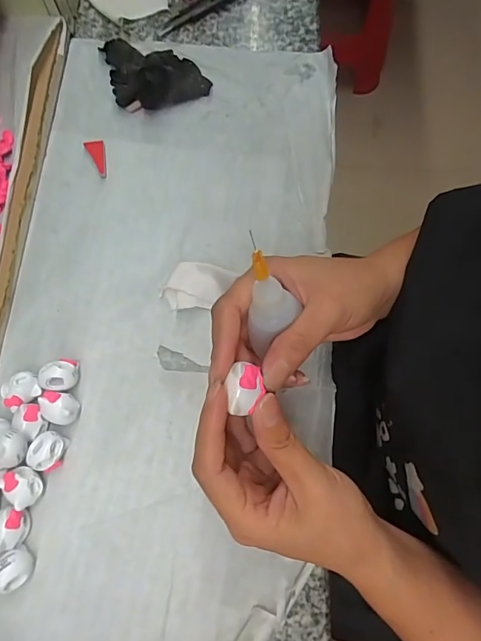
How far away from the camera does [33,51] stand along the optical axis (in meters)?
0.353

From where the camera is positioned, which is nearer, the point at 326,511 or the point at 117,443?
the point at 326,511

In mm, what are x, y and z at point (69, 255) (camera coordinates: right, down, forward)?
(-133, -50, 331)

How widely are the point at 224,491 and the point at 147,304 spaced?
0.167m

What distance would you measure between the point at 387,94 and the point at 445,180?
0.341 m

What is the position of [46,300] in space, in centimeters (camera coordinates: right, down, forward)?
(-14.7, -1.5, 32.3)

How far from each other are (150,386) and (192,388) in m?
0.030

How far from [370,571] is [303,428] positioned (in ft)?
0.329

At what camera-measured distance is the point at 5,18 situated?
363 mm

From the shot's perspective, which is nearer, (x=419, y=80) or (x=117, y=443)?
(x=117, y=443)

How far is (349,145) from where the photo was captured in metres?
1.260

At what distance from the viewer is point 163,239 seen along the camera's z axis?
0.334 meters

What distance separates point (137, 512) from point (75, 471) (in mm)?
51

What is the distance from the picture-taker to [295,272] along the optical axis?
23.0 centimetres

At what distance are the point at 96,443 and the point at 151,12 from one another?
0.390 meters

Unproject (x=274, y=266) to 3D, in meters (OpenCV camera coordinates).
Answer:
(0.019, -0.029, 0.230)

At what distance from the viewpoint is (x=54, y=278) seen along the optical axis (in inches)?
12.89

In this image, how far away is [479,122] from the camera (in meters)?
1.620

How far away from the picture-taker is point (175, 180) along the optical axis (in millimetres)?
354

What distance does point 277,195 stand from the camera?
34.8 centimetres

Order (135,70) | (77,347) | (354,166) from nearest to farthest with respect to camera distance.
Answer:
(77,347)
(135,70)
(354,166)

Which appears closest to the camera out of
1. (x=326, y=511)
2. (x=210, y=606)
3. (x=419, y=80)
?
(x=326, y=511)

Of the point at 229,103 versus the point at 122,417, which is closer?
the point at 122,417
